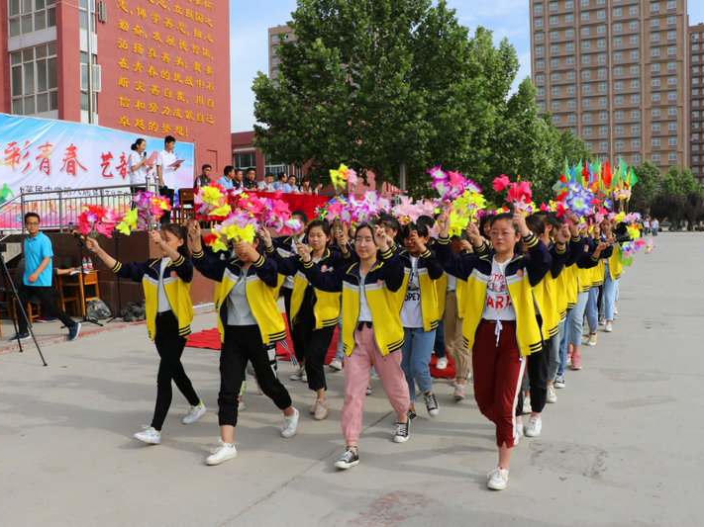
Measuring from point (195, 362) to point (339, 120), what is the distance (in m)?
12.4

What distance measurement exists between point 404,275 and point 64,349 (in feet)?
18.6

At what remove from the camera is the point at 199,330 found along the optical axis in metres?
9.28

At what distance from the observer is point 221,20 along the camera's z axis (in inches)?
904

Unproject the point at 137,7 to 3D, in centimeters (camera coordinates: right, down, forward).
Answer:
(-701, -837, 1999)

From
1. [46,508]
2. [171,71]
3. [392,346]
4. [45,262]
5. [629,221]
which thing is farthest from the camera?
[171,71]

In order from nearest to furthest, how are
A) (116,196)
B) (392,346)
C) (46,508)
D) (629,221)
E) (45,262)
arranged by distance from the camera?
(46,508), (392,346), (629,221), (45,262), (116,196)

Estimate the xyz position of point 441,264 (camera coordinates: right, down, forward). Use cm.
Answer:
(62, 1, 426)

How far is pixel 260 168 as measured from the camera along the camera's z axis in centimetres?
4090

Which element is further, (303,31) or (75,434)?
(303,31)

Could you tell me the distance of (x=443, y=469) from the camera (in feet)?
12.9

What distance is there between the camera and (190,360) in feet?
23.8

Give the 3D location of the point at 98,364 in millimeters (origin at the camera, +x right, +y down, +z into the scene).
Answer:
(-2950, 1175, 7131)

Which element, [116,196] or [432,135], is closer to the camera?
[116,196]

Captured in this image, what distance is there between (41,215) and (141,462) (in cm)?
925

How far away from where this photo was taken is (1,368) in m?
6.98

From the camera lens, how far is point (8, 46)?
2040cm

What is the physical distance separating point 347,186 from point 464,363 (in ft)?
6.66

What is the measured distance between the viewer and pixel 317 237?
464 centimetres

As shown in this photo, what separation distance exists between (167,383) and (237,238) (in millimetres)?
1294

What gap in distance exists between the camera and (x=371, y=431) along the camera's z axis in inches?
185

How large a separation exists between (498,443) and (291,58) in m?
17.3

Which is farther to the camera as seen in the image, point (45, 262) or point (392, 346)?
point (45, 262)
